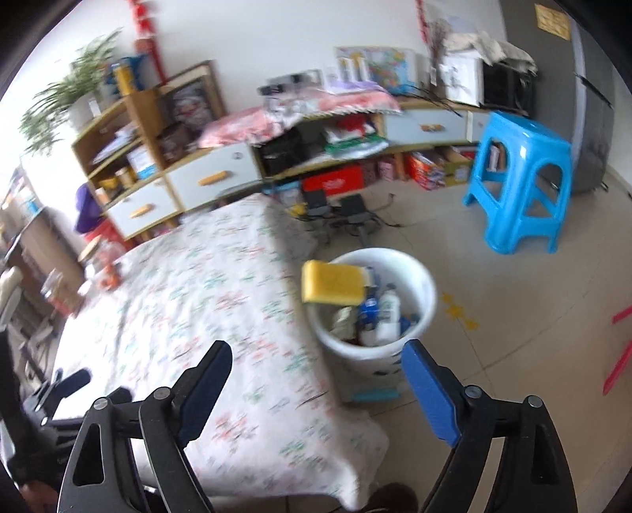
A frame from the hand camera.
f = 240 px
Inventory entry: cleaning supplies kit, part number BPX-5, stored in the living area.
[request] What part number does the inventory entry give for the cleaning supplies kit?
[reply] The part number is BPX-5.
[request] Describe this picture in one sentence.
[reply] Black gripper jaws reach into a cluttered room with a table under a floral cloth, a round container of bottles with a yellow sponge on its rim, a blue plastic stool, and low cabinets along the wall.
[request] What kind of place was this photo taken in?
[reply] It is an indoor room with a pale tiled floor and low cabinets along a white wall.
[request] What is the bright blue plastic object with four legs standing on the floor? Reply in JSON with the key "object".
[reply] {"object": "stool"}
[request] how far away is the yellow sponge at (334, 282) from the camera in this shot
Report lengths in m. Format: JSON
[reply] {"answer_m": 0.350}
